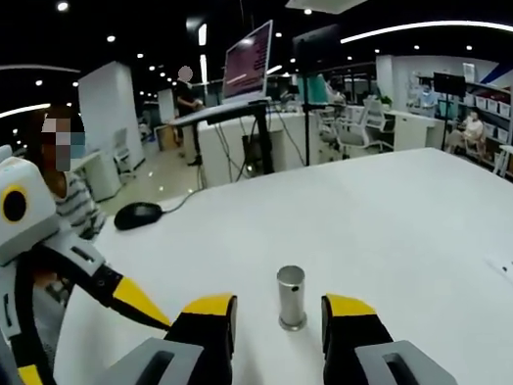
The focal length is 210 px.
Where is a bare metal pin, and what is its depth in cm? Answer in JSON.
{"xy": [290, 298], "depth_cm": 13.4}
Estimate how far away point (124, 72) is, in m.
2.865
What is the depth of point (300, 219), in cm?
31.1
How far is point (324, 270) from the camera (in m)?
0.216
